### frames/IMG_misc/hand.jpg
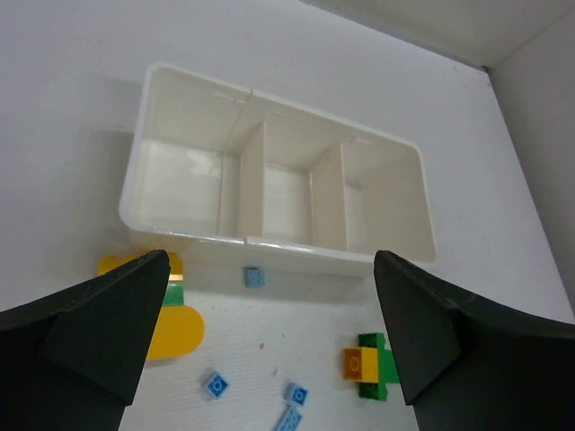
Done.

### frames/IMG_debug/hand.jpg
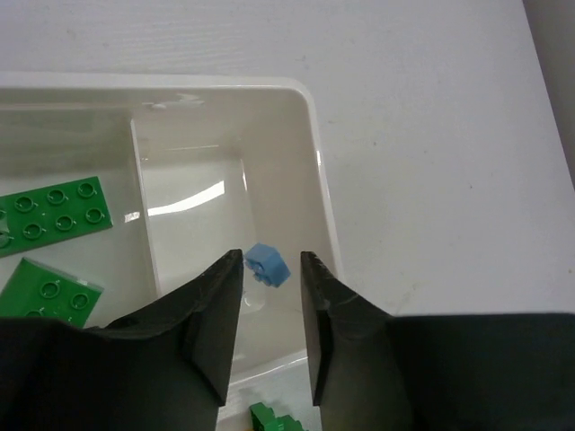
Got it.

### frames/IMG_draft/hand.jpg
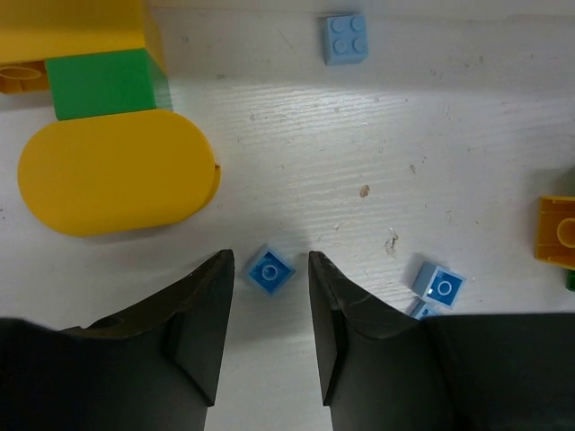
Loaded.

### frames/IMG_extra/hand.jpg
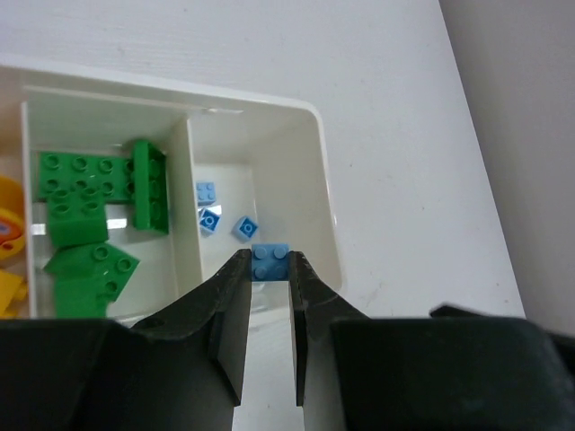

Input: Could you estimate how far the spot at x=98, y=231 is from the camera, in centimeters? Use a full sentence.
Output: Relative to the camera, the spot at x=98, y=231 sits at a depth of 21.7 centimeters.
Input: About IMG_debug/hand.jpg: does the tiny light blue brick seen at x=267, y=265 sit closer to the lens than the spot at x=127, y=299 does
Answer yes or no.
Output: yes
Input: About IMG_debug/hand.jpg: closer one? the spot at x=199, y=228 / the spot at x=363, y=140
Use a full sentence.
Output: Of the spot at x=363, y=140 and the spot at x=199, y=228, the one nearer the lens is the spot at x=199, y=228.
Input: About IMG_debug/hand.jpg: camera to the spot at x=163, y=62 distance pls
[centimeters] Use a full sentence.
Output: Looking through the camera, the spot at x=163, y=62 is about 25.0 centimeters away.
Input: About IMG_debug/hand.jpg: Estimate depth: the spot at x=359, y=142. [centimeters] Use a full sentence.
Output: The spot at x=359, y=142 appears at a camera distance of 31.1 centimeters.
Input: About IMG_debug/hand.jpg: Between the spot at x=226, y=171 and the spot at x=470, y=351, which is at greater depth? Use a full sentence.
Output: Between the spot at x=226, y=171 and the spot at x=470, y=351, the object deeper in the scene is the spot at x=226, y=171.
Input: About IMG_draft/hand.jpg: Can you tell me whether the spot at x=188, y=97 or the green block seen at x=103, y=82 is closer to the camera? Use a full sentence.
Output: Of the spot at x=188, y=97 and the green block seen at x=103, y=82, the lower depth value goes to the green block seen at x=103, y=82.
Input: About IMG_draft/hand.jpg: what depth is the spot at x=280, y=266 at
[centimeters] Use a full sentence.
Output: Along the camera's viewing axis, the spot at x=280, y=266 is 15.0 centimeters out.
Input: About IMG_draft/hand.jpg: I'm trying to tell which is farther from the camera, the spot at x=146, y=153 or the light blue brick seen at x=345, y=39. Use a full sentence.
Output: Of the spot at x=146, y=153 and the light blue brick seen at x=345, y=39, the one sitting further away is the light blue brick seen at x=345, y=39.
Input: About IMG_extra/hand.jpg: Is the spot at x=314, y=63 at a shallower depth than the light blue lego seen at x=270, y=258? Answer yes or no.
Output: no
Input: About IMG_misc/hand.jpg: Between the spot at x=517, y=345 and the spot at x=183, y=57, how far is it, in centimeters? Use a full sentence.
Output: The straight-line distance between the spot at x=183, y=57 and the spot at x=517, y=345 is 42.9 centimeters.
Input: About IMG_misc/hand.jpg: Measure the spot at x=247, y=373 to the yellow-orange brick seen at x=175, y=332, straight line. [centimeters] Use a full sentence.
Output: The distance from the spot at x=247, y=373 to the yellow-orange brick seen at x=175, y=332 is 8.5 centimeters.
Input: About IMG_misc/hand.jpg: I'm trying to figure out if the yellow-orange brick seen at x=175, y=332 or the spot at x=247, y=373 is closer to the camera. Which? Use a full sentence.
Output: Depth-wise, of the yellow-orange brick seen at x=175, y=332 and the spot at x=247, y=373, the nearer is the yellow-orange brick seen at x=175, y=332.
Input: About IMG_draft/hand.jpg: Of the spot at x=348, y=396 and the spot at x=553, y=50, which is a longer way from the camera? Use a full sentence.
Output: Of the spot at x=348, y=396 and the spot at x=553, y=50, the more distant from the viewpoint is the spot at x=553, y=50.
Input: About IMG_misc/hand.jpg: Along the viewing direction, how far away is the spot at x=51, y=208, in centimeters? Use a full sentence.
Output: The camera is separated from the spot at x=51, y=208 by 29.0 centimeters.
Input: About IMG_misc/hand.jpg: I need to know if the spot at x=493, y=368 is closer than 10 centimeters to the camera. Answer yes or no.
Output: yes
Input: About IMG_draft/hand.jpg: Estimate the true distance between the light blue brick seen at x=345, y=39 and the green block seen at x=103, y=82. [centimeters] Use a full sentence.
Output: The Euclidean distance from the light blue brick seen at x=345, y=39 to the green block seen at x=103, y=82 measures 9.1 centimeters.
